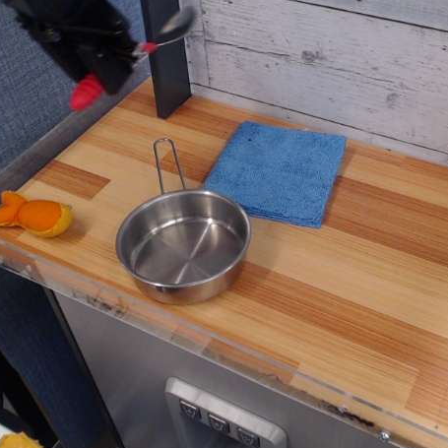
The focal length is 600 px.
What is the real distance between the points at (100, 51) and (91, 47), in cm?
0.6
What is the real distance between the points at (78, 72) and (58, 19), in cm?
6.7
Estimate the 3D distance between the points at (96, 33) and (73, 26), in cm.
1.7
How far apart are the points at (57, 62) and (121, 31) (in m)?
0.081
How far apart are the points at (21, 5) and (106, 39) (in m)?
0.059
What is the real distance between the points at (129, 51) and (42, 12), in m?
0.055
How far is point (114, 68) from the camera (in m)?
0.405
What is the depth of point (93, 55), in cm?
37.2
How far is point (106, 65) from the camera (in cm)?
38.4
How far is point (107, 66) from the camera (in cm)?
38.5
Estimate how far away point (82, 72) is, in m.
0.425
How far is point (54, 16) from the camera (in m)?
0.356
